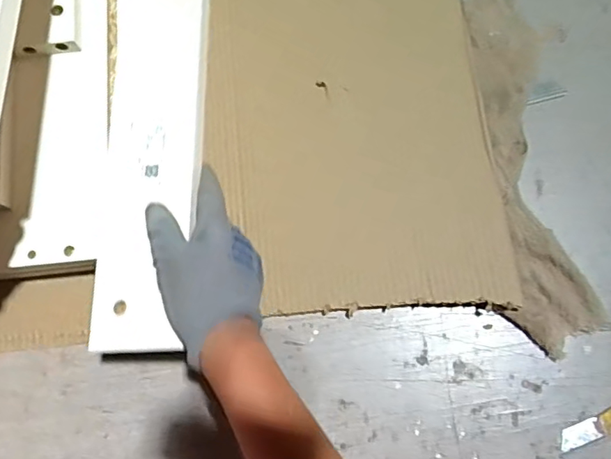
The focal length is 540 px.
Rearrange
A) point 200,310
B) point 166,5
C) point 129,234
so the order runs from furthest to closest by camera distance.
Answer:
1. point 166,5
2. point 129,234
3. point 200,310

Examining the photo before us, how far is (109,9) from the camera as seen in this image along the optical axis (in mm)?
531

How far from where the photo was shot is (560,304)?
19.31 inches

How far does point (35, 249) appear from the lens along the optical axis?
48.0cm

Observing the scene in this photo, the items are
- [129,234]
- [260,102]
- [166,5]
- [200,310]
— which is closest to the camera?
[200,310]

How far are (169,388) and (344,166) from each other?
26.8 centimetres

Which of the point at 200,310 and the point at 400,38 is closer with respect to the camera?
the point at 200,310

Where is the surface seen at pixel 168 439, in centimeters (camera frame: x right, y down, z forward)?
(-12.1, 18.6, 49.1)

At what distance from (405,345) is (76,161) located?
0.336m

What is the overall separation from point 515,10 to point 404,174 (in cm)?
21.6

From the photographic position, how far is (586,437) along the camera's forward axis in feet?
1.529

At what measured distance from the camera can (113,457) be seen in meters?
0.490

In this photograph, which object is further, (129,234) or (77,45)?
(77,45)

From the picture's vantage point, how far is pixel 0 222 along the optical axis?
48.7 cm

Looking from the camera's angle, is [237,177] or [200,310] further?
[237,177]

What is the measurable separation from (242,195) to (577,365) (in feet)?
1.158

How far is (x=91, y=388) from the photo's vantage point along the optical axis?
506 millimetres

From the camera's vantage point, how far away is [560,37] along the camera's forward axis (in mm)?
553

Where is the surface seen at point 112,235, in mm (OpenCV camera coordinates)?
(-158, 5, 456)

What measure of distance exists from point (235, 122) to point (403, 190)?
0.182 meters

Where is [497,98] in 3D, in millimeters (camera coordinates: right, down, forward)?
(191, -131, 529)

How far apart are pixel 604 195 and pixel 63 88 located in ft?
1.727

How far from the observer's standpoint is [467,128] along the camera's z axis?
52.7cm
